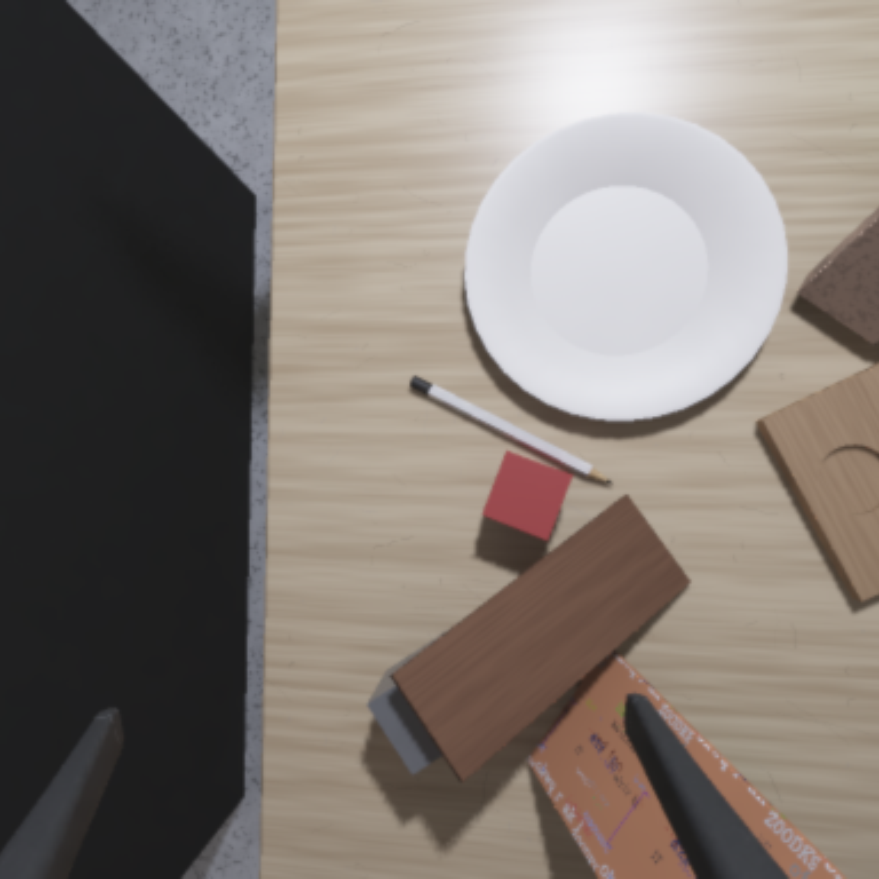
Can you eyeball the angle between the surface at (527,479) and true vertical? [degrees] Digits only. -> 90
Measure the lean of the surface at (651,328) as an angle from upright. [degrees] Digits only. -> 90
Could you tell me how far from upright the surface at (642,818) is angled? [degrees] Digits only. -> 25
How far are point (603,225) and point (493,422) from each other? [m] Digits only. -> 0.134
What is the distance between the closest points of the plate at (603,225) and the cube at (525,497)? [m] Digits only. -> 0.034
